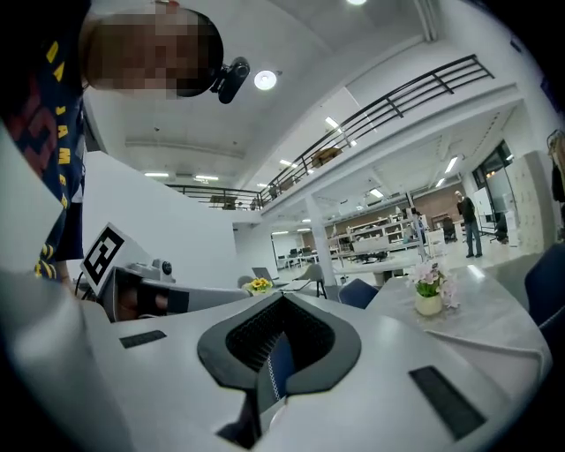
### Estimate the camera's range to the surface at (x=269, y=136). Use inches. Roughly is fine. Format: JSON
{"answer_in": 161}

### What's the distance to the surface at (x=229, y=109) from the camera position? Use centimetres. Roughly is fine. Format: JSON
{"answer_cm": 306}

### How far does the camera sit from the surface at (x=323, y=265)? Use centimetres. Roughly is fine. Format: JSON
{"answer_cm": 306}

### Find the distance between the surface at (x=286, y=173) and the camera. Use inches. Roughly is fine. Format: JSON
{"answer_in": 170}

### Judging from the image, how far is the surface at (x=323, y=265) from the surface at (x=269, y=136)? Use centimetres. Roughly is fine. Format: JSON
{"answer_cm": 449}

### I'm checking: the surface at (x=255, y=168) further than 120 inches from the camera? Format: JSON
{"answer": true}

